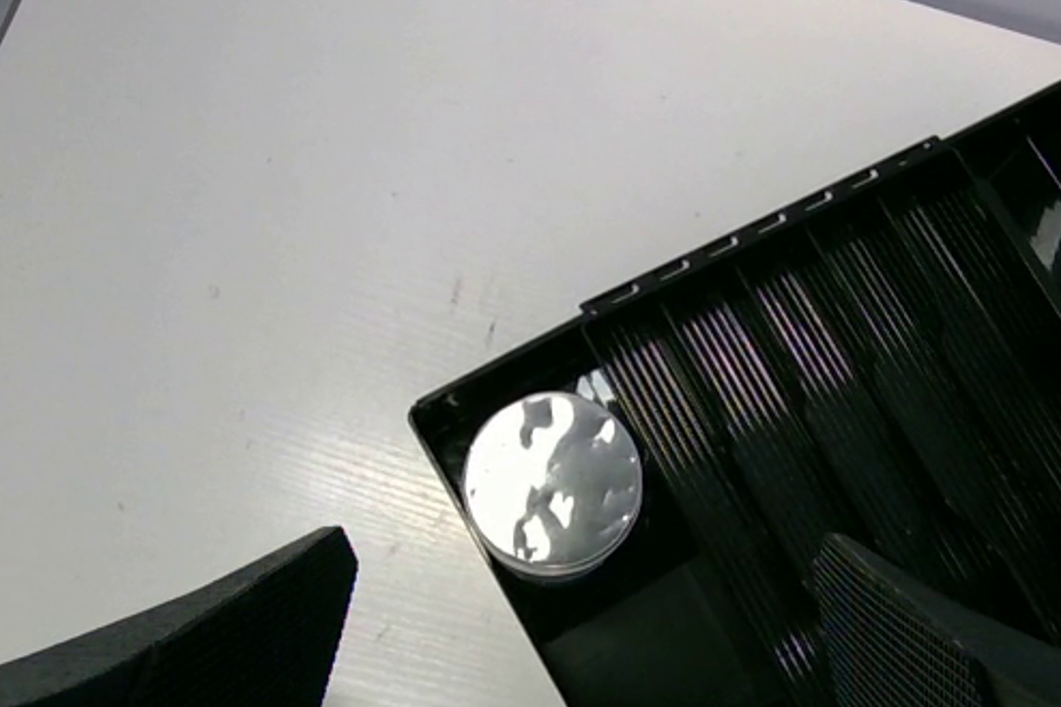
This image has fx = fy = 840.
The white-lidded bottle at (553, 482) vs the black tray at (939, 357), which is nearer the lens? The white-lidded bottle
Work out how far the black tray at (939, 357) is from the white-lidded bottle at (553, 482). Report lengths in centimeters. About 26.1 cm
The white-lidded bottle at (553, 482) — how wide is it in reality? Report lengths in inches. About 2.3 in
